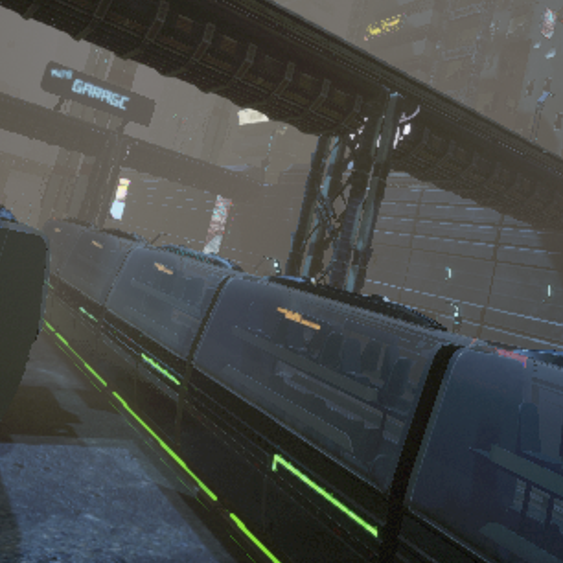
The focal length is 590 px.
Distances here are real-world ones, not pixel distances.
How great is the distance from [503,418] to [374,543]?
3.11 metres

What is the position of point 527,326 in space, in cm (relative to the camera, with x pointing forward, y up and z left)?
(2802, -191, -1157)

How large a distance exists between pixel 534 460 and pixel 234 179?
139ft

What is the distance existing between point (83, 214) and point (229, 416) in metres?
35.3

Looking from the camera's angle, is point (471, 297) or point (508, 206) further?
point (471, 297)

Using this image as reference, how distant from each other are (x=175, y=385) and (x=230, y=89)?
8710 mm

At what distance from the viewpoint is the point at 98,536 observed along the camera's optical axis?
13818 mm

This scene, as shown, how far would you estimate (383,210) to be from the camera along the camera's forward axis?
123ft

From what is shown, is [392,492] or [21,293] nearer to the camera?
[392,492]

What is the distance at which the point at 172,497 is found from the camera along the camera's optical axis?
54.6ft

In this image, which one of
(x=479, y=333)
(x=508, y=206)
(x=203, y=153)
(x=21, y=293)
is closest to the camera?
(x=21, y=293)

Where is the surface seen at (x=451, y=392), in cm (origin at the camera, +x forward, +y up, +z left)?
(1016, -176, -285)

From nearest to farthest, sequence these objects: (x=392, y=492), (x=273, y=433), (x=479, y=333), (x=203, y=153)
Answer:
(x=392, y=492) < (x=273, y=433) < (x=479, y=333) < (x=203, y=153)

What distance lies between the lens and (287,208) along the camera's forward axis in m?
46.8

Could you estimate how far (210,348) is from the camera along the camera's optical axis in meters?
17.1

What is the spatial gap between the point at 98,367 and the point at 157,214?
1900 inches

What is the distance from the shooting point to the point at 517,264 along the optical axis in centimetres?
2892

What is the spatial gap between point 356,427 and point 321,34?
1046 cm

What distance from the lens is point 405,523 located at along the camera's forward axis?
10.0 meters

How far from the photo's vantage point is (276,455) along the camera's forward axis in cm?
1307

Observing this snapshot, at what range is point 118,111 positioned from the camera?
40742mm

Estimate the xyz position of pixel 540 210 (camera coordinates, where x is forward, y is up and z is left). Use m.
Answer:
(24.34, 3.10, -10.91)

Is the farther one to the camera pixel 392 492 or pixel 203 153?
pixel 203 153
